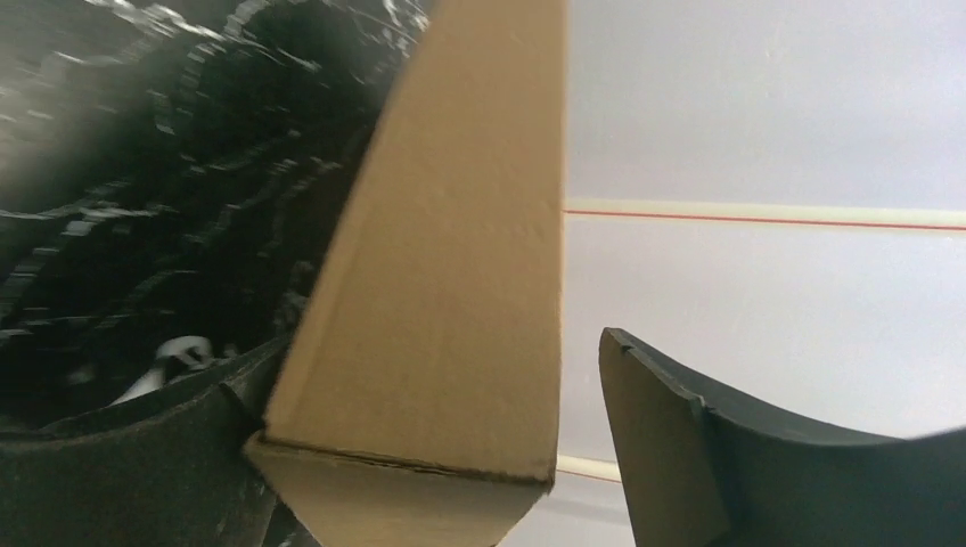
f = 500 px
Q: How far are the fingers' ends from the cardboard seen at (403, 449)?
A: 2.5 in
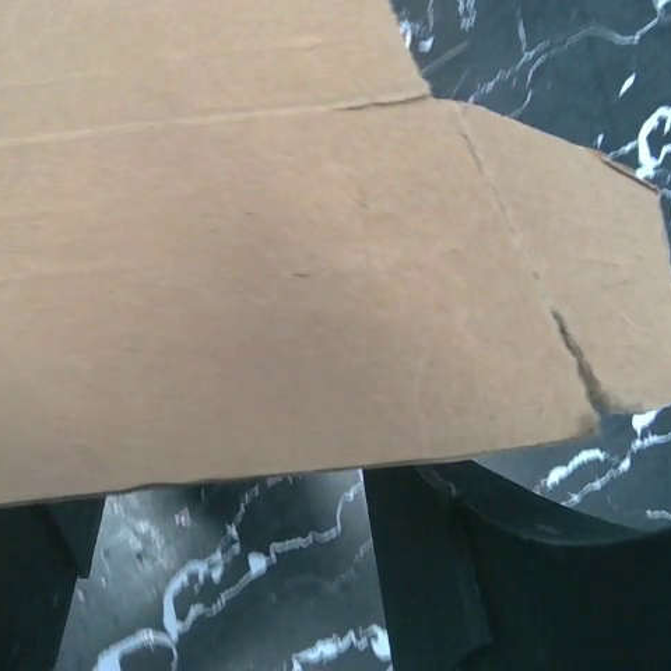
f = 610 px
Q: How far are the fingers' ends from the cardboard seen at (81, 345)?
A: 2.9 in
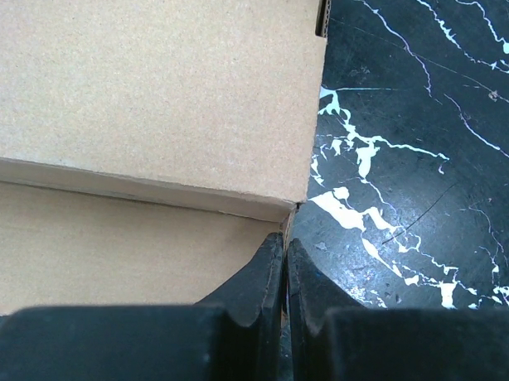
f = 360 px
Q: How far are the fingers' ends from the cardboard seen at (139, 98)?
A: 3.0 in
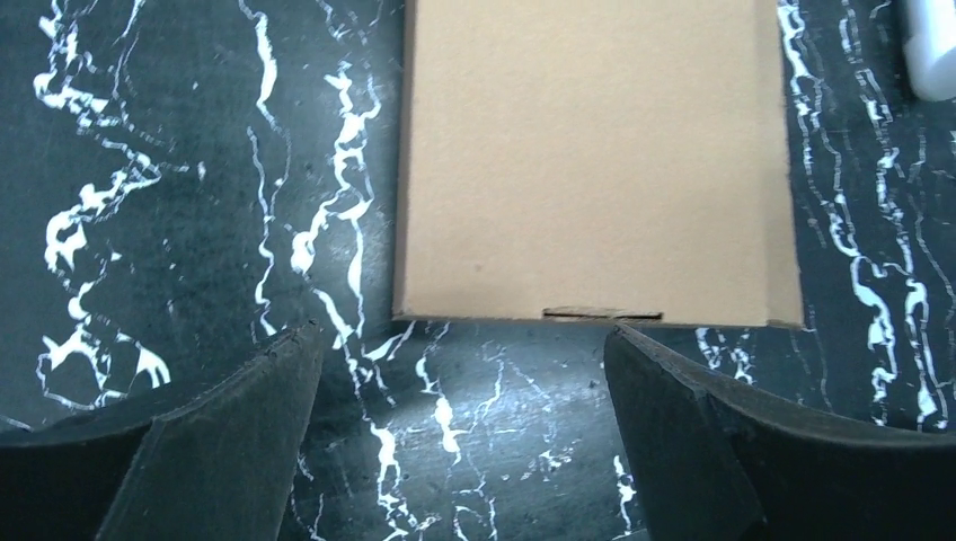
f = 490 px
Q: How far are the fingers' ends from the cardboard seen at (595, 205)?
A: 4.2 in
